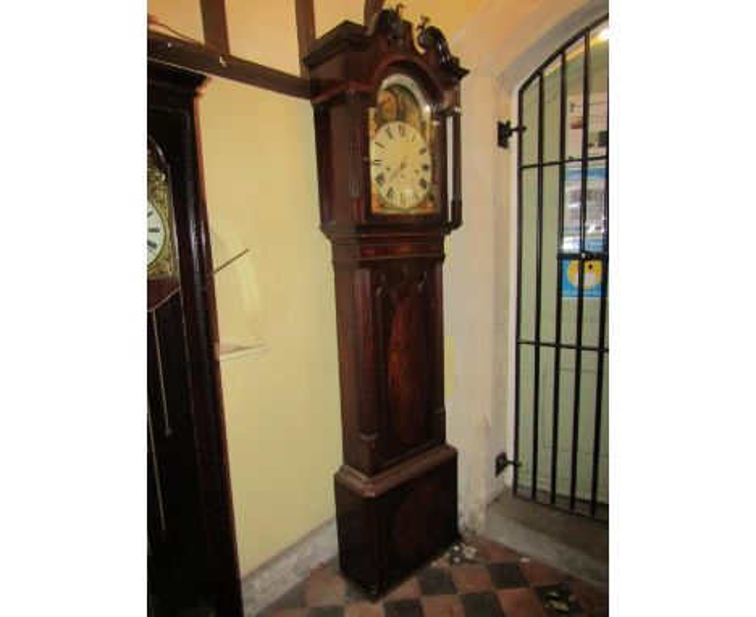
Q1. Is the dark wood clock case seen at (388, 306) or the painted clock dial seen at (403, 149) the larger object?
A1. the dark wood clock case

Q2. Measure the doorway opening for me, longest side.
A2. 2.18 meters

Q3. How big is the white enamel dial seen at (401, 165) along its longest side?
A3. 0.31 meters

